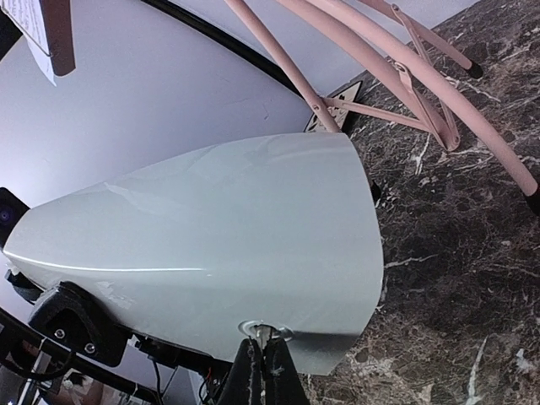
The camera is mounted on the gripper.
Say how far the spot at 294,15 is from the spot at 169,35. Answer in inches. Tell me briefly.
approx 15.3 inches
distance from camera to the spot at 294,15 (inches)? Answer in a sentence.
I'd estimate 24.2 inches.
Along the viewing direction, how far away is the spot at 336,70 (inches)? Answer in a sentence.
The depth is 28.5 inches.
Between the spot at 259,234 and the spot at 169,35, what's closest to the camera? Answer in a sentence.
The spot at 259,234 is closer to the camera.
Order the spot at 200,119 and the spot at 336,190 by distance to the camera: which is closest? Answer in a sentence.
The nearer one is the spot at 336,190.
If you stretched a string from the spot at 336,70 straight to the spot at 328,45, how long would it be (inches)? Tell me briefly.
roughly 3.4 inches
